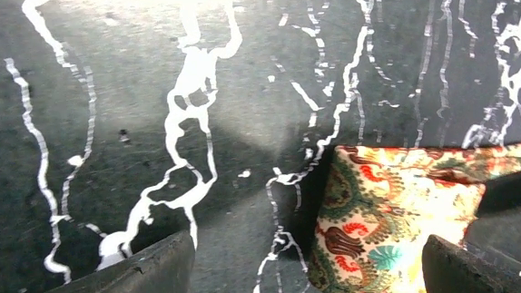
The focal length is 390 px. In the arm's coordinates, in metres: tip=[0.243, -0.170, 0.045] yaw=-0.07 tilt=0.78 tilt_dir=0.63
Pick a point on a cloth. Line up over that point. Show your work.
Cloth: at (404, 193)
Spot straight below the gripper: (263, 211)
Gap right in the image ~ 0.046 m
Gap up in the image ~ 0.010 m
Image right, in the arm's axes = (cos(yaw), sin(yaw)) = (cos(-0.07), sin(-0.07)) = (0.998, -0.070)
Image up, in the arm's axes = (-sin(yaw), cos(yaw)) = (0.070, 0.998)
Move = gap right * image right + gap up * image up = 0.046 * (0.998, -0.070) + 0.010 * (0.070, 0.998) = (0.047, 0.007) m
New position = tip + move = (0.243, -0.170) + (0.047, 0.007) = (0.290, -0.163) m
Length of the move = sqrt(0.047**2 + 0.007**2) = 0.048 m
Already lined up (within 0.02 m)? 0.048 >= 0.02, so no
